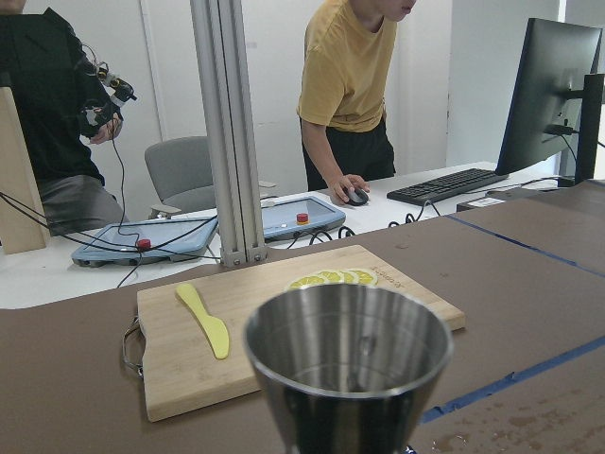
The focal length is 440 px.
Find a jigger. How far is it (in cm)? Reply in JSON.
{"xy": [350, 358], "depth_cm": 13.9}
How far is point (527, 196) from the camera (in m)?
1.022
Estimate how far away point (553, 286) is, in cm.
55.4
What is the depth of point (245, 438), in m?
0.351
